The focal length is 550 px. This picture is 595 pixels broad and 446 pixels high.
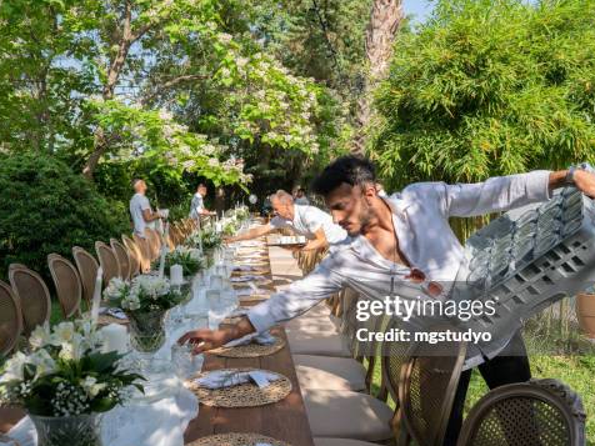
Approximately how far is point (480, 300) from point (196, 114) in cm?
1765

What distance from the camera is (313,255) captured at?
21.3 ft

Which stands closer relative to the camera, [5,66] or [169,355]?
[169,355]

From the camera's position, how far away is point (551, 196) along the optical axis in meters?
2.07

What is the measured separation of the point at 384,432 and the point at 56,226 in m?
6.48

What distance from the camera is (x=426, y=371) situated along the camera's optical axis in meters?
2.20

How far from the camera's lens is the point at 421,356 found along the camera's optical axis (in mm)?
2271

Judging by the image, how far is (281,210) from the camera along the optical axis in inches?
236

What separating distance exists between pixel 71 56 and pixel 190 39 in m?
2.33

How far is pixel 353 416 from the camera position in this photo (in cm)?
269

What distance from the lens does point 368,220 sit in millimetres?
2302

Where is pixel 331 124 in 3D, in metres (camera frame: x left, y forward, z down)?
(-0.88, 14.35, -2.55)

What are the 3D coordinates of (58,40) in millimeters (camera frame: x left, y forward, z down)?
(4029, 9144, -3069)

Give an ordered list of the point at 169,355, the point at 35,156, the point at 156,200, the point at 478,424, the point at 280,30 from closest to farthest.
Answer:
the point at 478,424 → the point at 169,355 → the point at 35,156 → the point at 156,200 → the point at 280,30

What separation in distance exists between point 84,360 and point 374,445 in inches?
57.5

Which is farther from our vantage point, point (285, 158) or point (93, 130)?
point (285, 158)

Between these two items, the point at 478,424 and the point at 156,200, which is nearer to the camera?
the point at 478,424

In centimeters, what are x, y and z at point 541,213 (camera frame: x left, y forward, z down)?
(-83, 191, -3)

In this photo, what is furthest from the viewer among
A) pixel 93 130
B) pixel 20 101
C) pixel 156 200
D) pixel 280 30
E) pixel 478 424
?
pixel 280 30

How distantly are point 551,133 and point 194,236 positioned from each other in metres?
3.65

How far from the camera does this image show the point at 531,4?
6.05 metres

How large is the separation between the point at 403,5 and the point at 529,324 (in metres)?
5.86

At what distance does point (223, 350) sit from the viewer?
104 inches
